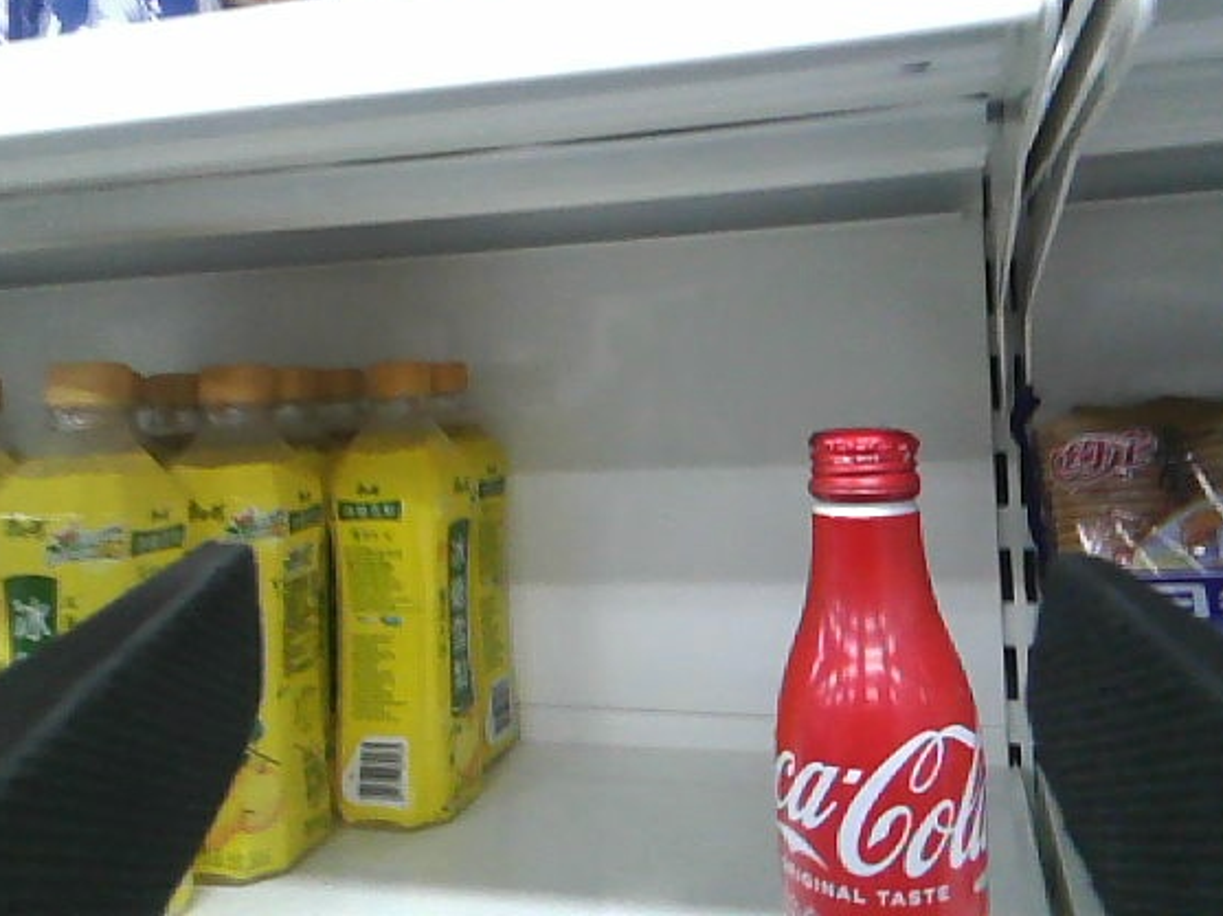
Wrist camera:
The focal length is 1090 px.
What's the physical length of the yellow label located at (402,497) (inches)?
6.9 inches
